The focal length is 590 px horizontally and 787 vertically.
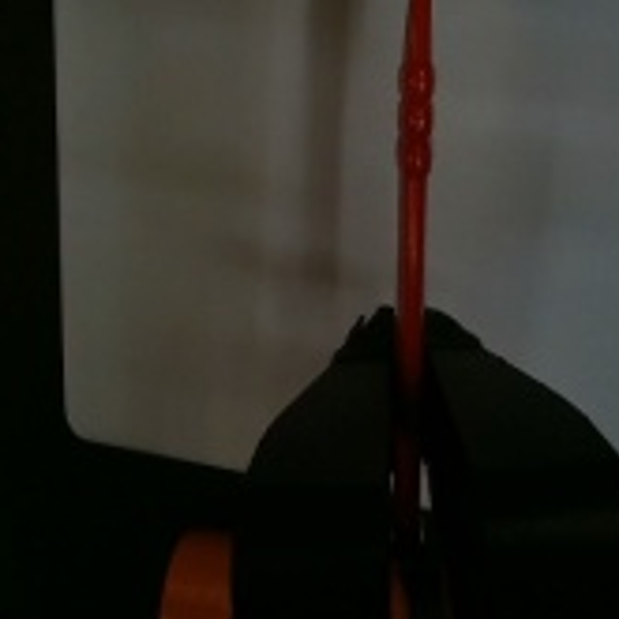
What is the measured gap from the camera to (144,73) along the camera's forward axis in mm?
185

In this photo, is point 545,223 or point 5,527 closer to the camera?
point 545,223

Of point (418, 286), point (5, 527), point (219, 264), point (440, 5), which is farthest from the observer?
point (5, 527)

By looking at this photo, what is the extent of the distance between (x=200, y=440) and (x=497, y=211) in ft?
0.38

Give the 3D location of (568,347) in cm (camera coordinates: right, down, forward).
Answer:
(8.2, 0.9, 17.8)

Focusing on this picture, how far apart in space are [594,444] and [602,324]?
0.11m

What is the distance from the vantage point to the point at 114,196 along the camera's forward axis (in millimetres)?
197

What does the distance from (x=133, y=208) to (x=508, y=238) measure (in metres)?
0.12

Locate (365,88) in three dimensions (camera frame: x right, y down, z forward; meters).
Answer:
(0.017, -0.050, 0.172)

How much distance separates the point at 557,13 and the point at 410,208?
8.9cm

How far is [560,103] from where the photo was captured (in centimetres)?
16.2

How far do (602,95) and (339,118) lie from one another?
77 millimetres

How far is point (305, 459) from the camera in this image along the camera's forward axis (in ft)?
0.27

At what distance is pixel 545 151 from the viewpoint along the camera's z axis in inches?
6.52

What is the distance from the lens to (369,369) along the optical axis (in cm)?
10.4

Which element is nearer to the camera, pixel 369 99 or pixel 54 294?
pixel 369 99

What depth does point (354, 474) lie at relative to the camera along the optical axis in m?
0.08

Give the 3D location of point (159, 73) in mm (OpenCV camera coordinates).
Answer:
(-46, -55, 184)

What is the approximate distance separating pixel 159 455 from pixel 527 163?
146mm

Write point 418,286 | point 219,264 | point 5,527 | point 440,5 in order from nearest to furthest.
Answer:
point 418,286, point 440,5, point 219,264, point 5,527

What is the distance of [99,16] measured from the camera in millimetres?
183

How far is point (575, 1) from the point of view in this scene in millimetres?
154

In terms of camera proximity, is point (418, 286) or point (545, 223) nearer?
point (418, 286)
